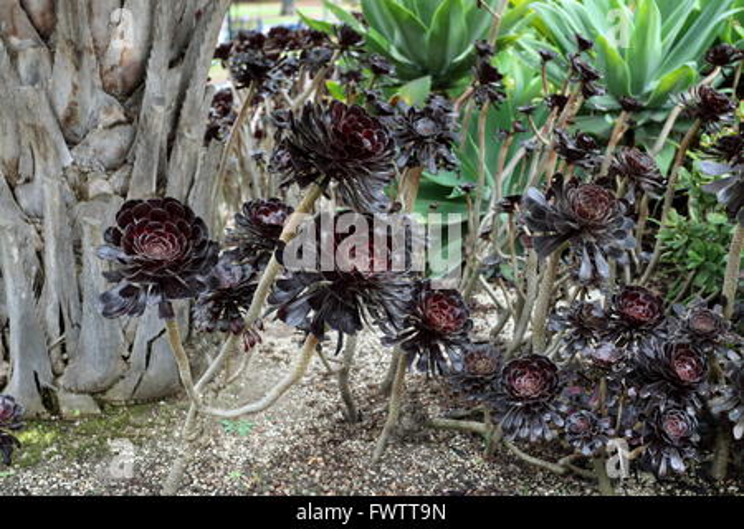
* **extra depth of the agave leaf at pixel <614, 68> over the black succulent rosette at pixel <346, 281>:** 1.49 m.
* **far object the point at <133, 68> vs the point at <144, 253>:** The point at <133, 68>.
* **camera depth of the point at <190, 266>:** 1.55 m.
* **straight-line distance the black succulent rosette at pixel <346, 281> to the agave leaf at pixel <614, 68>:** 1.75 m.
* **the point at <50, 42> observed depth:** 2.13 m.
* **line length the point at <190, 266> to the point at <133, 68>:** 0.76 m.
